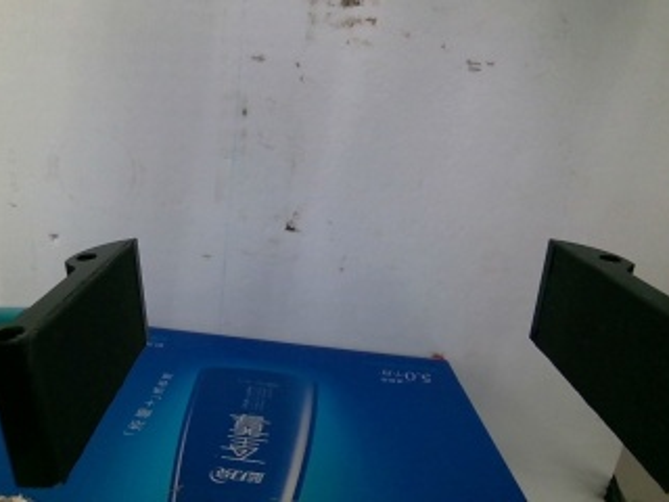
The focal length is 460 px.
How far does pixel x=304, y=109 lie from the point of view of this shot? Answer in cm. 27.6
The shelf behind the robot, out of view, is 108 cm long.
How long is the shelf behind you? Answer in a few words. 108 cm long
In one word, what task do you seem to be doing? Grasping
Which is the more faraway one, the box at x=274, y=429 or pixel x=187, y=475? box at x=274, y=429
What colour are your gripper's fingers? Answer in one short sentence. My gripper's fingers are black.
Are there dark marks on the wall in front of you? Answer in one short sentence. Yes, the wall has several dark marks on it.
